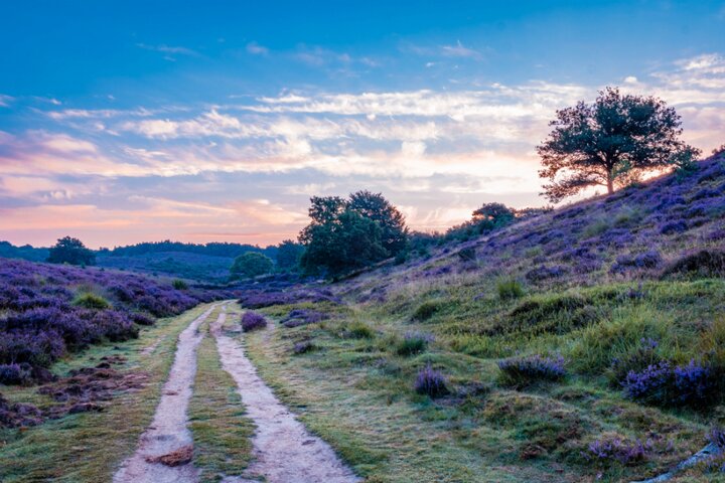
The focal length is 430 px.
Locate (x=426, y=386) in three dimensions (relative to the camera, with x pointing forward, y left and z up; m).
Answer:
(8.93, -1.31, -2.99)

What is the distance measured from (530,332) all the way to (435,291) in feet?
33.5

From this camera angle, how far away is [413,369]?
10.4 metres

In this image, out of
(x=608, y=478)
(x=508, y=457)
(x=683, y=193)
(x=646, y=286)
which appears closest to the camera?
(x=608, y=478)

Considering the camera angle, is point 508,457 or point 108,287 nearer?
point 508,457

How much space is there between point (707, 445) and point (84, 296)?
78.7ft

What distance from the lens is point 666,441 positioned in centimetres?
541

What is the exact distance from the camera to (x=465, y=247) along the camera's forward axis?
4253cm

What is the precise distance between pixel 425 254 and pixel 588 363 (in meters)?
47.4

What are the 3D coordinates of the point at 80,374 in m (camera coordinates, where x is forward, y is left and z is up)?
(11.70, 7.60, -3.59)

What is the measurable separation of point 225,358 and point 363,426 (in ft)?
27.6

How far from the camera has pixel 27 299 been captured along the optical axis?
17688 millimetres

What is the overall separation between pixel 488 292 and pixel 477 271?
662cm

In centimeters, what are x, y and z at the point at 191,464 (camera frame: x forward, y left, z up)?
(614, 241, -315)

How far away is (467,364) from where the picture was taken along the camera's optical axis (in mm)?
10336

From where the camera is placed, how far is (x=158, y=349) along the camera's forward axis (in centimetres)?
1614

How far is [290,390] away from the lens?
1038cm

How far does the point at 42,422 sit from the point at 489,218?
63441 millimetres

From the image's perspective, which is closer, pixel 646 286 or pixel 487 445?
pixel 487 445

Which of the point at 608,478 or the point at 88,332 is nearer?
the point at 608,478

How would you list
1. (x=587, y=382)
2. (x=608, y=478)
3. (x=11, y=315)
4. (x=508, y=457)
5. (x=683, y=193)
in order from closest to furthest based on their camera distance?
(x=608, y=478) → (x=508, y=457) → (x=587, y=382) → (x=11, y=315) → (x=683, y=193)

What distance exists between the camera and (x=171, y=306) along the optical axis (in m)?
31.6

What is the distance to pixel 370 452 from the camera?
6441 millimetres
